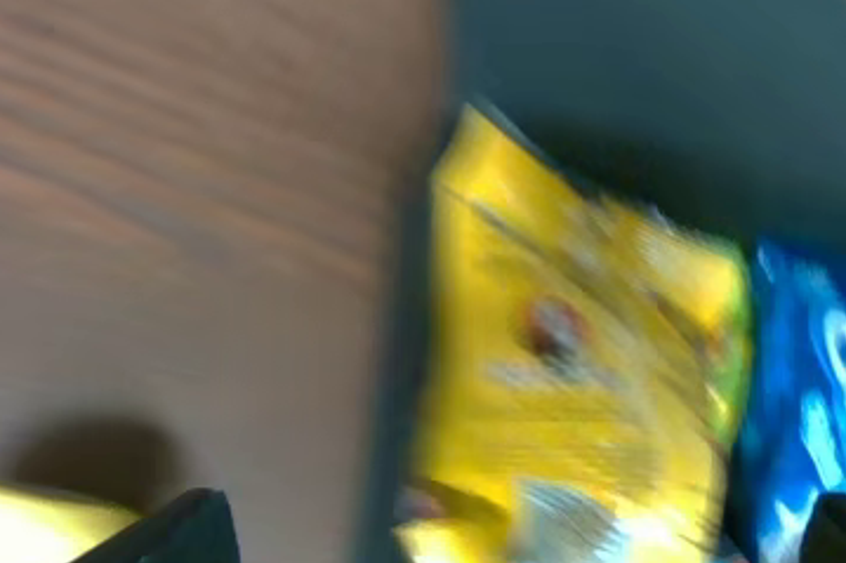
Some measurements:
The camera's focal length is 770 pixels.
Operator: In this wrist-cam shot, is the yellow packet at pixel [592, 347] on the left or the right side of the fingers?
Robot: right
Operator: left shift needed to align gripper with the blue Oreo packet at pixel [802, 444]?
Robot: no
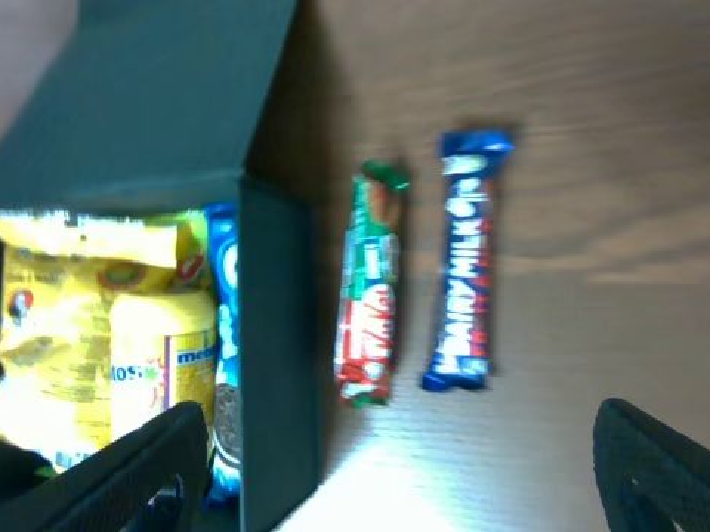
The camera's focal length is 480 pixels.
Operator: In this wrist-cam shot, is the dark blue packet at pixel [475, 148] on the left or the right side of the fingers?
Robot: right
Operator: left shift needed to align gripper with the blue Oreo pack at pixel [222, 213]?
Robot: yes
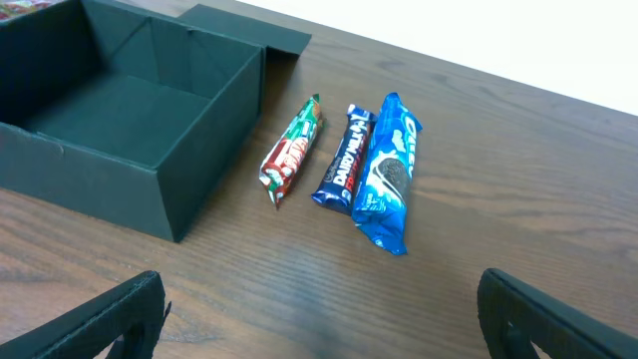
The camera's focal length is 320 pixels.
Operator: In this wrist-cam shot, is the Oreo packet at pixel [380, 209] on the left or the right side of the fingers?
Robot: right
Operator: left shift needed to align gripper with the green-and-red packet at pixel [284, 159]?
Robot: yes
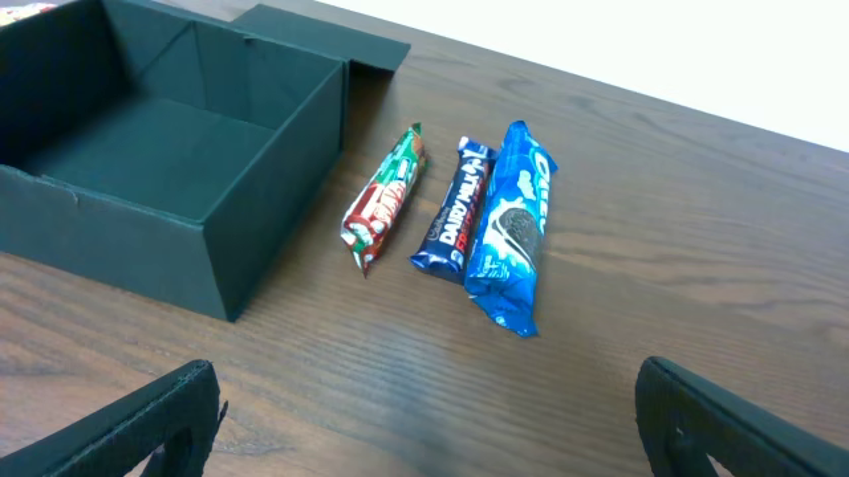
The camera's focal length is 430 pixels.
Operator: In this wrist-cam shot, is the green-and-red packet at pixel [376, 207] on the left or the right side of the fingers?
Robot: left
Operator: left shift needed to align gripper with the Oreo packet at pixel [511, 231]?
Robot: no
